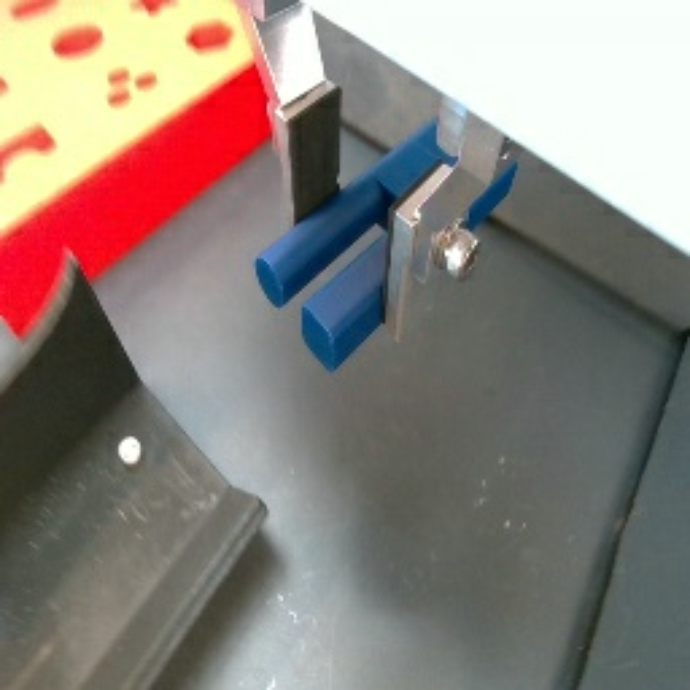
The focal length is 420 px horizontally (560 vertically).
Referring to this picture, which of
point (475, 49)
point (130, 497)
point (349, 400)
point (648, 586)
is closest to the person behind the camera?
point (475, 49)

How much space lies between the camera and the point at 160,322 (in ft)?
0.817

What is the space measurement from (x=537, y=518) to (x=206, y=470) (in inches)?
6.17

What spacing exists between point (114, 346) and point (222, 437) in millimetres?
61

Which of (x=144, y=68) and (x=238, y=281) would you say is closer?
(x=238, y=281)

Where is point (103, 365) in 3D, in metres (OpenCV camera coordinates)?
(-0.111, 0.007, 0.199)

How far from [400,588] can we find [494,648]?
4.1cm

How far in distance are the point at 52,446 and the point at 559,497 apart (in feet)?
0.783

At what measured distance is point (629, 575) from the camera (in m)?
0.171

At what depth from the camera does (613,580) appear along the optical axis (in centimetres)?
17.3

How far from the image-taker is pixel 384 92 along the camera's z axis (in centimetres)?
30.7

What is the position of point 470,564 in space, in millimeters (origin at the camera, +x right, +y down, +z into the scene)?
(59, 73, 186)

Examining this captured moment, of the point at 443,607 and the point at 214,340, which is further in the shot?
the point at 214,340

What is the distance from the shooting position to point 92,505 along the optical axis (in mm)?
193

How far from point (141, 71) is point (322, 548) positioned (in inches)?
10.20

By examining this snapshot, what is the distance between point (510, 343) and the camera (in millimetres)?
239

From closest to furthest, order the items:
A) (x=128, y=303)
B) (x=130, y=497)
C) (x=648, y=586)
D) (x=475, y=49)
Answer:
(x=475, y=49)
(x=648, y=586)
(x=130, y=497)
(x=128, y=303)

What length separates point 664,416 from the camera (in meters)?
0.207

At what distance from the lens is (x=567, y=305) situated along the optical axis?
0.250 m

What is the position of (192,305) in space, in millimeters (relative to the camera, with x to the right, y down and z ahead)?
(-88, -18, 255)

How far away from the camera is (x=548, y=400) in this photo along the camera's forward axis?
0.222 metres

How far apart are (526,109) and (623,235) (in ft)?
0.721

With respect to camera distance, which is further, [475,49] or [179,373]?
[179,373]
